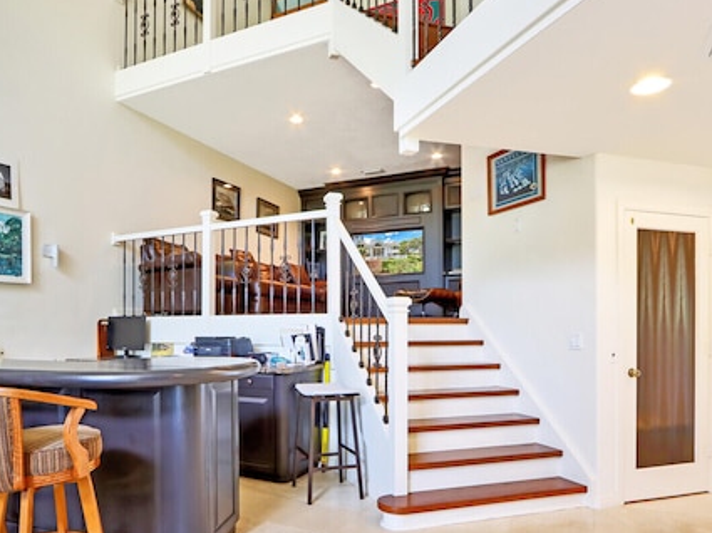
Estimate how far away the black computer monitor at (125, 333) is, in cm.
363.4
